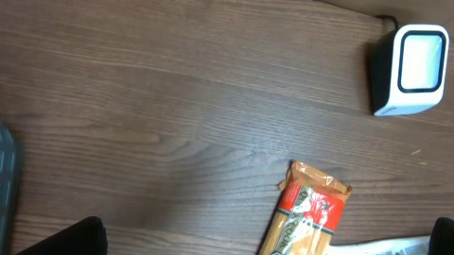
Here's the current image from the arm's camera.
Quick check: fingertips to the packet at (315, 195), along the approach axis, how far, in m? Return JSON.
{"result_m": 0.266}
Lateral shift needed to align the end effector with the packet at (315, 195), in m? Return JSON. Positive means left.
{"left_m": -0.071}
